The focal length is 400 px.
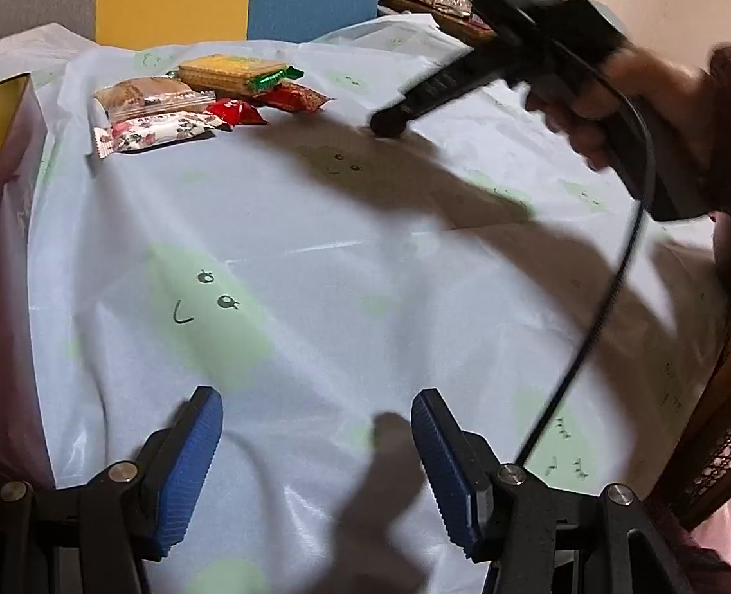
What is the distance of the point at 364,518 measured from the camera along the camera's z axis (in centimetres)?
11.1

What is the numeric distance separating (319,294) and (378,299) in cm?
2.6

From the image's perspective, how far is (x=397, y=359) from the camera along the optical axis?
0.155 metres

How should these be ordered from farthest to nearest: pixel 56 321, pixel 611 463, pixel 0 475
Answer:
pixel 611 463 → pixel 56 321 → pixel 0 475

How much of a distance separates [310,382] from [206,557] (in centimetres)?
6.9

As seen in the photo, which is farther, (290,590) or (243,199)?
(243,199)

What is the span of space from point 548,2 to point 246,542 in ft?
0.792

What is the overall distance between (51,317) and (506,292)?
0.216m

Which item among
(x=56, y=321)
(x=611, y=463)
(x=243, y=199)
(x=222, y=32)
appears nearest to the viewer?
(x=56, y=321)

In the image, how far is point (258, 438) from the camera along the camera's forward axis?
118 mm

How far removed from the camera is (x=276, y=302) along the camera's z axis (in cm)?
15.6

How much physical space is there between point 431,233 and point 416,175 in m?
0.064

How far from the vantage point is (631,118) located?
0.152 m

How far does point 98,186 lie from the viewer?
0.574 feet

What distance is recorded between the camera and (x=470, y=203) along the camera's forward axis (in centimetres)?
25.4

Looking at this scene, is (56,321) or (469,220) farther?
(469,220)

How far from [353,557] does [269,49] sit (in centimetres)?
49.0

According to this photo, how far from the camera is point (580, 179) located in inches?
14.03

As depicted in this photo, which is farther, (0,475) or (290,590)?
(290,590)

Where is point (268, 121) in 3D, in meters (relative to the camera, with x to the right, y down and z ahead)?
(-0.069, -0.130, 0.266)

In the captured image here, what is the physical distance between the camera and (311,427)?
12.5 cm

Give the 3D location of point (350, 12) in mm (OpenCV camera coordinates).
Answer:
(-14, -770, 874)

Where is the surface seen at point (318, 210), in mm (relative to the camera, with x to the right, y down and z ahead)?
(-24, -46, 205)
